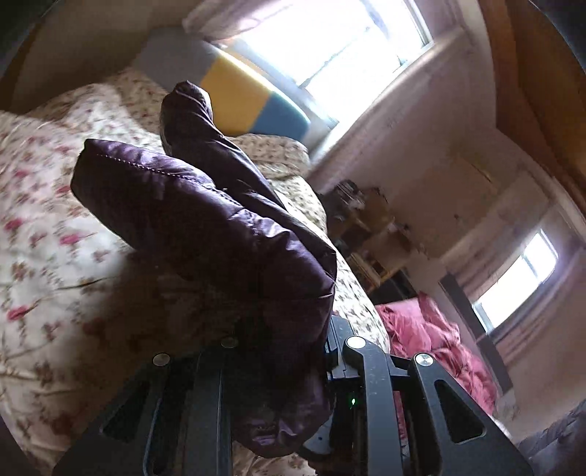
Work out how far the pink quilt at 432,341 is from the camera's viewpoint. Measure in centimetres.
91.9
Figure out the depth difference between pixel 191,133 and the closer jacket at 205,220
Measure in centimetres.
4.5
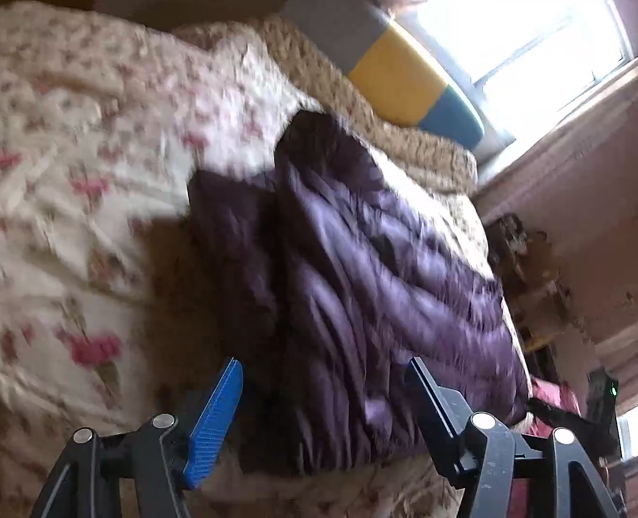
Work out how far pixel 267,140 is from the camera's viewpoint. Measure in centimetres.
35.4
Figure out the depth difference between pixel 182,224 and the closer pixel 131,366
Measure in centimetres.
7.4
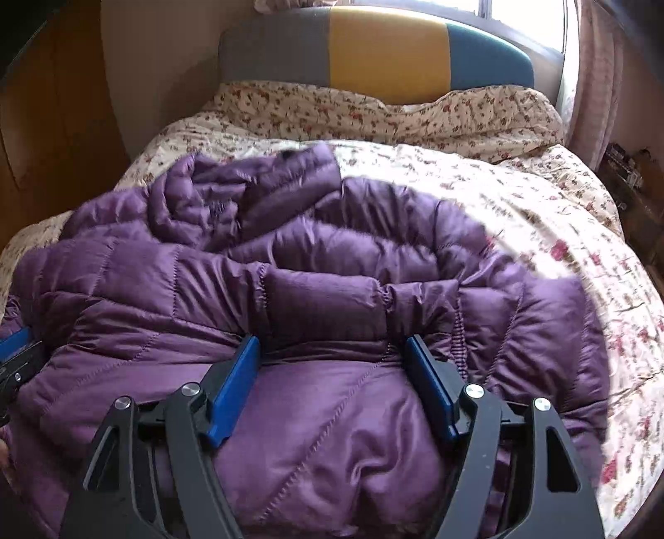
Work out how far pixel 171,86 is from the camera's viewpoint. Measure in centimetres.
79.0
